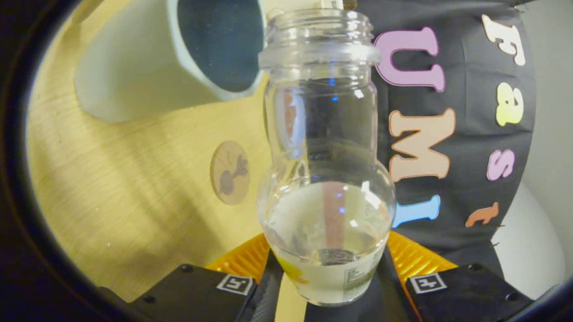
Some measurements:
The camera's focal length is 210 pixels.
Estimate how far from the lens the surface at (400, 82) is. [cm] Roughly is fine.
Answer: 66 cm
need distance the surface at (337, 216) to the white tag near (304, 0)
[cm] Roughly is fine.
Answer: 38 cm
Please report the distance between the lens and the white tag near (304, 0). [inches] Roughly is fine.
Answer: 10 in
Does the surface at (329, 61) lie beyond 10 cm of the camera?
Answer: No
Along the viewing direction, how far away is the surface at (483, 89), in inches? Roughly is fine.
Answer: 22 in
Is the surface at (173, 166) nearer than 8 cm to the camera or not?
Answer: No
